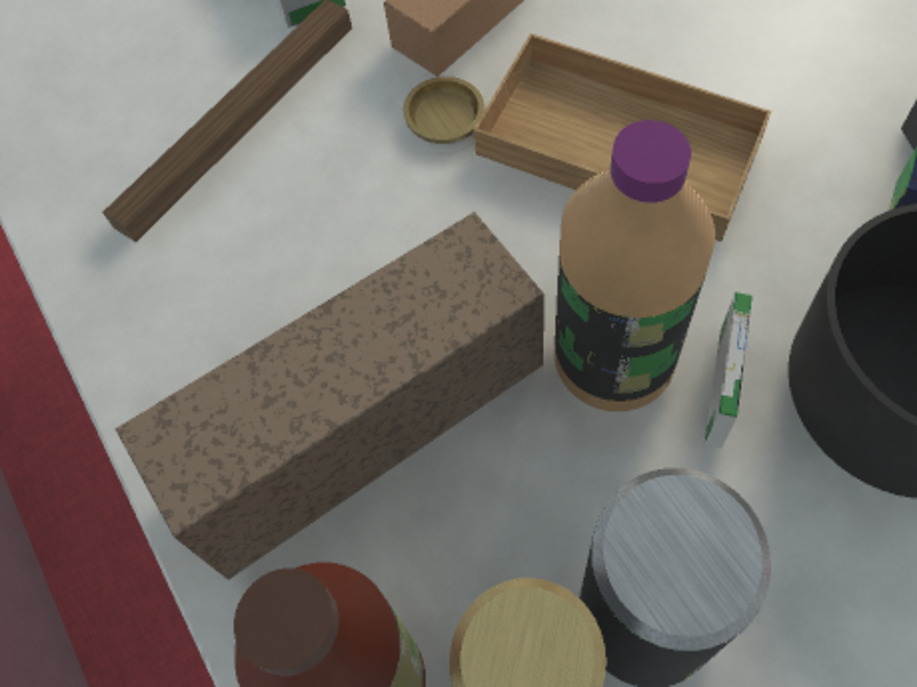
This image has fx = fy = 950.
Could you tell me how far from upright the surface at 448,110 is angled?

90 deg

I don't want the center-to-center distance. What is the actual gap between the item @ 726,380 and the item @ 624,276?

2.1 cm

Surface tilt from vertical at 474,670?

90 deg

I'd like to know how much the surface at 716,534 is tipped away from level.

0 deg

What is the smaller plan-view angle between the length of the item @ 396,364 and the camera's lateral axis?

34 deg

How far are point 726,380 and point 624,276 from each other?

10.7 cm

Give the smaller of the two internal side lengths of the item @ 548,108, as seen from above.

8.2 cm

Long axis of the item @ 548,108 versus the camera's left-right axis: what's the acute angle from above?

26 deg

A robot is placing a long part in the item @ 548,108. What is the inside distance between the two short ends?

15.6 cm

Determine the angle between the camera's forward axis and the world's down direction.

26 deg

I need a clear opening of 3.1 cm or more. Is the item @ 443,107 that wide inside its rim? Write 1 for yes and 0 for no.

1

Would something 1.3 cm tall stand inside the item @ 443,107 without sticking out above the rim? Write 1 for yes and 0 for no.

0

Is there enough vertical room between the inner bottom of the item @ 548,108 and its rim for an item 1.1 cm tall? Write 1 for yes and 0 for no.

1

